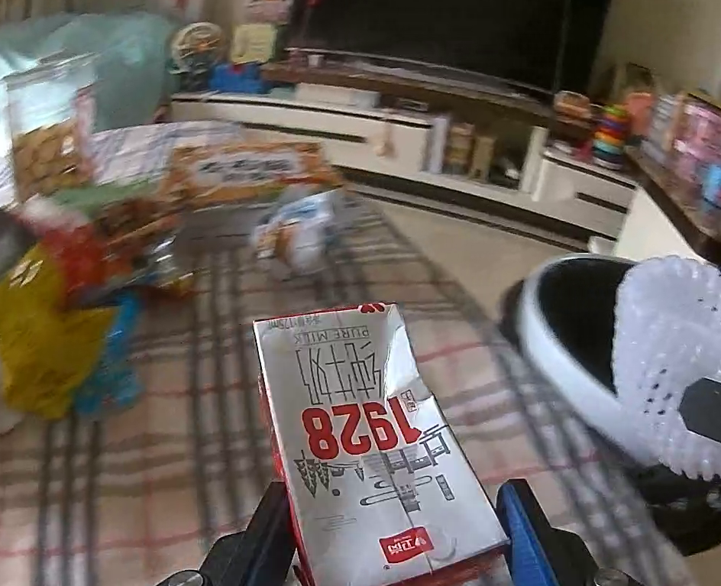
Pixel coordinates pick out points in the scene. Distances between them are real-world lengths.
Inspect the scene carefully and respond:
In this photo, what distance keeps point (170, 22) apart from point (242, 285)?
2.089 meters

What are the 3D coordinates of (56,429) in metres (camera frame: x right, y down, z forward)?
(-0.150, 0.058, 0.188)

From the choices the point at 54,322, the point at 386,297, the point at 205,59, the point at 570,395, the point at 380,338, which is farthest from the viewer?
the point at 205,59

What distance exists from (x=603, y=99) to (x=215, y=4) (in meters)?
1.741

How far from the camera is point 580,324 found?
1.102 ft

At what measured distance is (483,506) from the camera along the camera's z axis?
106 millimetres

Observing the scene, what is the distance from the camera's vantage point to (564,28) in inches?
54.04

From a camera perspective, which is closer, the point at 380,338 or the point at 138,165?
the point at 380,338

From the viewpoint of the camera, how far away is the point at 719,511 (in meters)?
0.167

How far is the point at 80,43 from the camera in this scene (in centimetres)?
155.0

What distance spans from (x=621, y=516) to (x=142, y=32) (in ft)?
7.275

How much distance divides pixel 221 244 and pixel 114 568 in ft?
0.790

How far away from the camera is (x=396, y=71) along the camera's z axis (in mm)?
1668

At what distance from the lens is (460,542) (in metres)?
0.098

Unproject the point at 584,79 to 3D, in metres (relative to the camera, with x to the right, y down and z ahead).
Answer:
(0.771, -0.807, 1.445)

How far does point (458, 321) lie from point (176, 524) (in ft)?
0.600

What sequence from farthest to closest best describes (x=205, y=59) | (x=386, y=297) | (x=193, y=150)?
(x=205, y=59)
(x=193, y=150)
(x=386, y=297)

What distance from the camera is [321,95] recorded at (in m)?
1.693

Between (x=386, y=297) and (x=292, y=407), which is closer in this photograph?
(x=292, y=407)

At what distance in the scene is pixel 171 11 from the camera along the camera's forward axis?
6.045ft

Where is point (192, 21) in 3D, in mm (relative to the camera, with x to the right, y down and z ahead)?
(-785, -1293, 1839)

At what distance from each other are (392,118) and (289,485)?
1.659 meters

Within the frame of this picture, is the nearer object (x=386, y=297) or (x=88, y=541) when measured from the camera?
(x=88, y=541)
